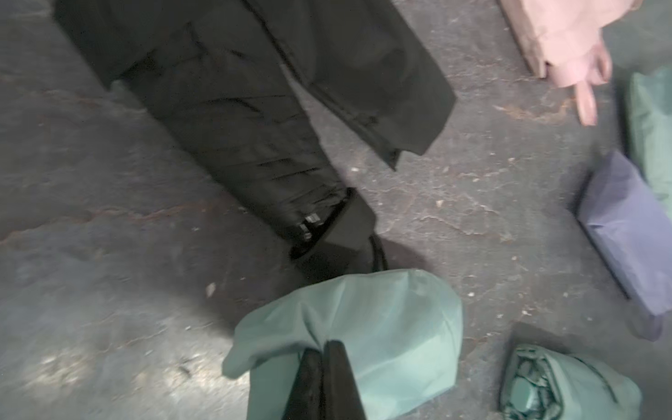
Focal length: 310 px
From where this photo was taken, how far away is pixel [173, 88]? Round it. 12 cm.
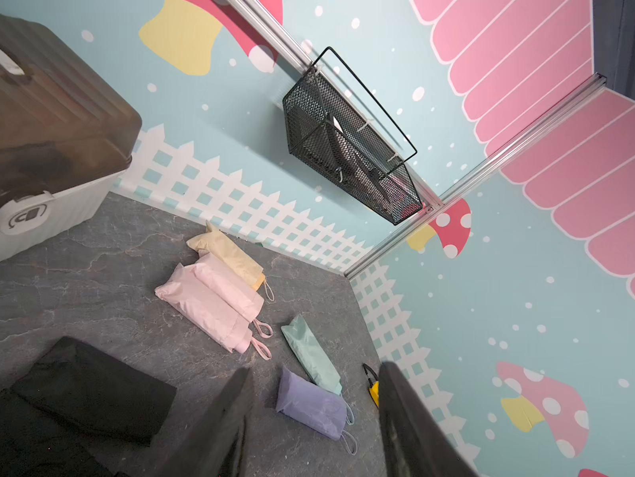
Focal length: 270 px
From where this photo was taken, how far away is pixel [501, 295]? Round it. 77 cm.
